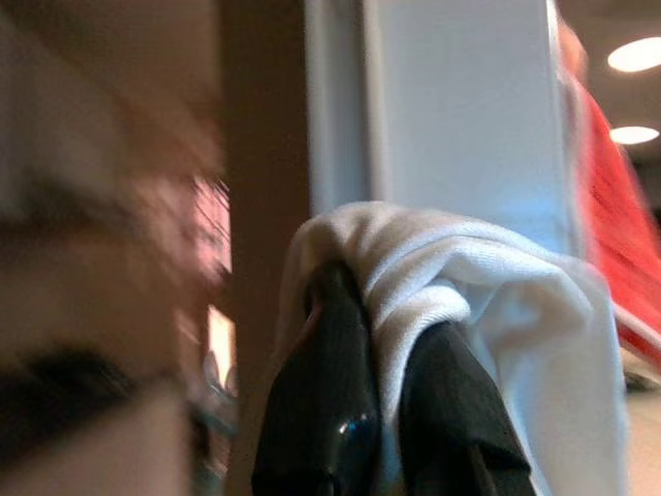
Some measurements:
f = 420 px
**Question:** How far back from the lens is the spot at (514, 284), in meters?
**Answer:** 0.092

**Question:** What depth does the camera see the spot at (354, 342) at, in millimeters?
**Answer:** 65

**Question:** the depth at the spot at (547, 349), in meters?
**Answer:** 0.103

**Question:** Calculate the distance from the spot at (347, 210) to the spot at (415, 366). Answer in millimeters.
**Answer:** 47

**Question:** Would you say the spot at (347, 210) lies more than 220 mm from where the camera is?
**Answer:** no

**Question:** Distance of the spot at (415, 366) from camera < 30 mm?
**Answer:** no

